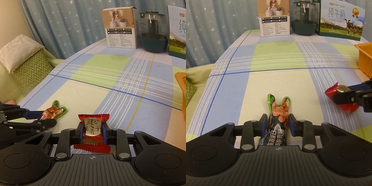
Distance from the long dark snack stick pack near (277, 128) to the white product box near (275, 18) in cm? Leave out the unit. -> 43.5
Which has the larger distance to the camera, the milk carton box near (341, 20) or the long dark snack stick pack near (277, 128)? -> milk carton box
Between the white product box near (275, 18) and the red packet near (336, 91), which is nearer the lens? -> red packet
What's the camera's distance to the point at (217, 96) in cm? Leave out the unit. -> 21.2
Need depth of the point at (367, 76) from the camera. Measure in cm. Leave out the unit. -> 23.3
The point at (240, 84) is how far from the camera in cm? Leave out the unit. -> 23.3
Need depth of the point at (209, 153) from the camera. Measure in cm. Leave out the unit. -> 4.7
